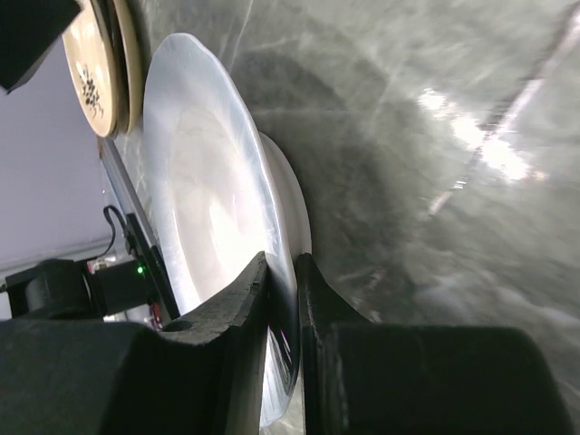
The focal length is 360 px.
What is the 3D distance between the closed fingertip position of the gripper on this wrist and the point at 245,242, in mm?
53

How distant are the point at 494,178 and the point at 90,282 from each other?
456 millimetres

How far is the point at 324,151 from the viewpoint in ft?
0.474

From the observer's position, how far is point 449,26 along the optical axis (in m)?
0.093

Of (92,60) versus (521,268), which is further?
(92,60)

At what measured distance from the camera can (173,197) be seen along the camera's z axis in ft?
0.764

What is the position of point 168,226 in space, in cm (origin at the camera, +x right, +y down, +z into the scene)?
(-8.8, 0.7, 24.4)

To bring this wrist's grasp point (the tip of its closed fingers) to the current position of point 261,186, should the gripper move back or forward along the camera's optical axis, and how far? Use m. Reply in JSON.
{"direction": "back", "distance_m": 0.038}

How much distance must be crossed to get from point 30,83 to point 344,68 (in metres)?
0.558

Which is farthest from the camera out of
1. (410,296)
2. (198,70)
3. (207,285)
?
(207,285)

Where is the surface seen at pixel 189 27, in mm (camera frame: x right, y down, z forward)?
(-68, -119, 223)

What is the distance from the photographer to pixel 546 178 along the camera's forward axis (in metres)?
0.082

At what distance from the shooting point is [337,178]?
0.142m

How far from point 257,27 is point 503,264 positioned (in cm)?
14.2

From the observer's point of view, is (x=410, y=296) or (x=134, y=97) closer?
(x=410, y=296)

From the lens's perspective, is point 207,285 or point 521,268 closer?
point 521,268

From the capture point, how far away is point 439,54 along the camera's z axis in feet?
0.318

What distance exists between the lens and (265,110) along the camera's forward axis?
17.4 cm

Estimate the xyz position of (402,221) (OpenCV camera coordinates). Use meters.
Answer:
(0.036, 0.002, 0.120)

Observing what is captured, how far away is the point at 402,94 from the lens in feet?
0.358

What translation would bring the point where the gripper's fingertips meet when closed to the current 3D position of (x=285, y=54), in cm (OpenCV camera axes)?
(0.0, -8.7, 0.3)

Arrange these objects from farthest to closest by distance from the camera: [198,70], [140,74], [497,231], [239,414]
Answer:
[140,74]
[198,70]
[497,231]
[239,414]

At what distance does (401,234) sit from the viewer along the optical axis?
122mm

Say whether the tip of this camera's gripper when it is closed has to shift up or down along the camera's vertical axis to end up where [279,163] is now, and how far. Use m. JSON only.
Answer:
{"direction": "up", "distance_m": 0.041}

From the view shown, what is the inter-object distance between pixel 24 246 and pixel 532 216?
843 mm
